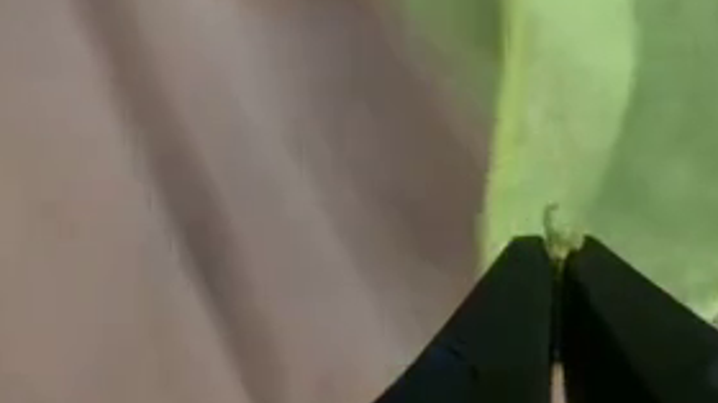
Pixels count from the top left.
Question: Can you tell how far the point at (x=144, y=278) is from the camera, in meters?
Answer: It's roughly 0.255 meters from the lens.

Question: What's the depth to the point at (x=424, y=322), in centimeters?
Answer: Around 23.6 centimeters.

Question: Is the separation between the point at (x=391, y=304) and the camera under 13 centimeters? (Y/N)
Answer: N

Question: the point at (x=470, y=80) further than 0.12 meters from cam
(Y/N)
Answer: Y

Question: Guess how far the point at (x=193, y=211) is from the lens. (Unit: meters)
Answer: Maybe 0.257 meters.

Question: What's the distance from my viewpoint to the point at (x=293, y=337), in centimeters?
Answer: It's roughly 24.2 centimeters from the lens.

